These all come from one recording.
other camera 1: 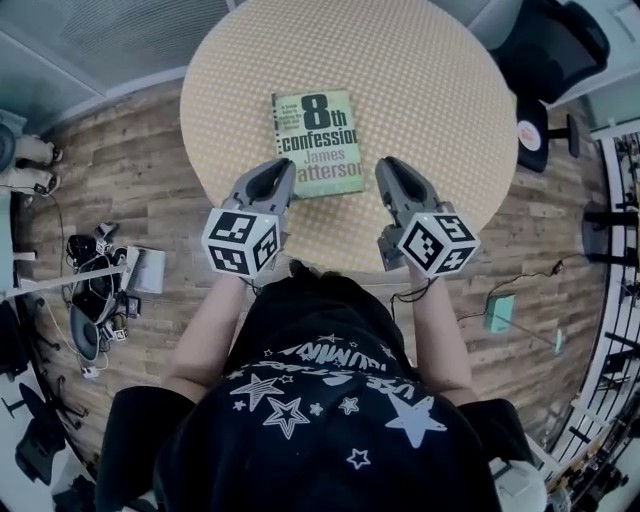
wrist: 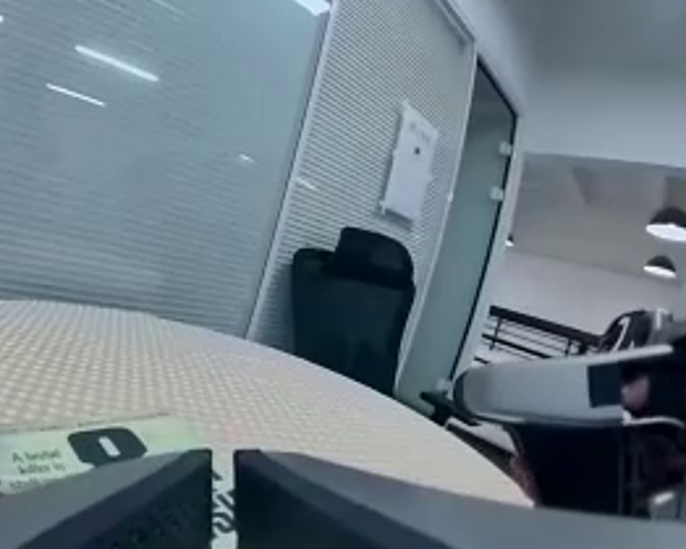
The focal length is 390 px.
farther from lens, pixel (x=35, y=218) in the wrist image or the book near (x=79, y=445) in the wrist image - pixel (x=35, y=218) in the wrist image
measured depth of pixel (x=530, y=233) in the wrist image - 4.46 meters
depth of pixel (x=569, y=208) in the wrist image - 4.04 meters
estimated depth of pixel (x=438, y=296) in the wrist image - 2.80 meters
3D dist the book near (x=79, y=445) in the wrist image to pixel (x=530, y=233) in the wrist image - 4.83 meters
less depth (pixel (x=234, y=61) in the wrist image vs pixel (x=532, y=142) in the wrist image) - pixel (x=234, y=61) in the wrist image
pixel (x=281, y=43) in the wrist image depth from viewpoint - 1.11 meters
